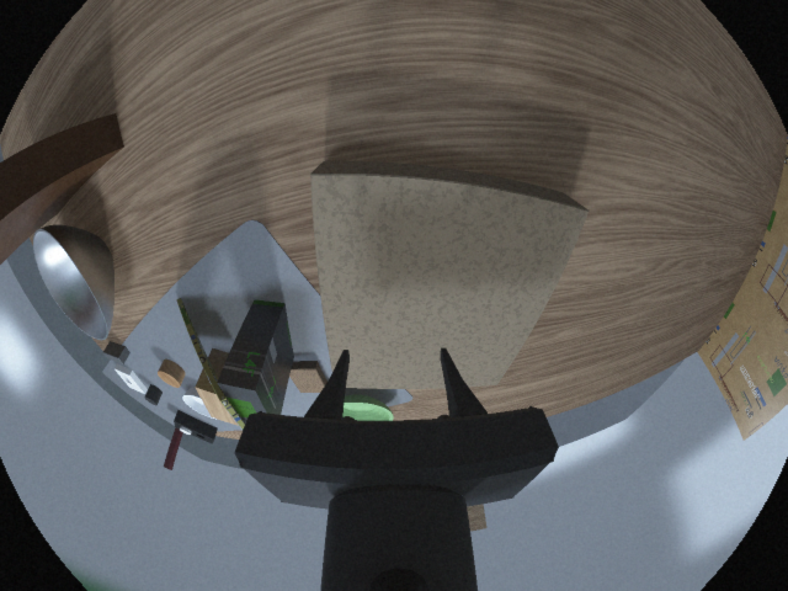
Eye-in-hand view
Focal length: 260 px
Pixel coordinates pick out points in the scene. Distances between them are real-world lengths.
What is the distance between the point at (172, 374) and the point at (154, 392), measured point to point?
0.17 metres
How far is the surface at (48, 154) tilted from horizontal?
90°
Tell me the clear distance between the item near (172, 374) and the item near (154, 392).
0.13 metres
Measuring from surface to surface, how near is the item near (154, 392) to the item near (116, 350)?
0.10 metres
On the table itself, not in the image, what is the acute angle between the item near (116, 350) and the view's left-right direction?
8°
